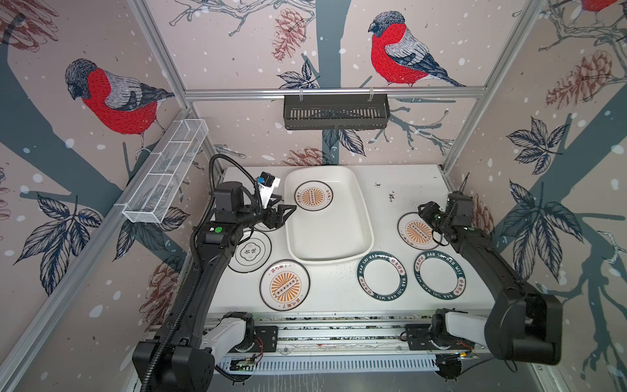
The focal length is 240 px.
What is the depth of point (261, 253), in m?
0.933
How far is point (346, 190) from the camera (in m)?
1.124
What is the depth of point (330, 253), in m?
0.931
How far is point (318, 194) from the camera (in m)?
1.115
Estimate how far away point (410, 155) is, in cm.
123.0
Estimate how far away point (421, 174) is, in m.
1.211
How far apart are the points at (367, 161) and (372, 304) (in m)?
0.698
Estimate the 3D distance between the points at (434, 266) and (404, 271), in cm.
12.5
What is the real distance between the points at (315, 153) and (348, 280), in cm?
63.4
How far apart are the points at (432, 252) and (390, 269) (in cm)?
18.6
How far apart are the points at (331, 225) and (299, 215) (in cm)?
14.8
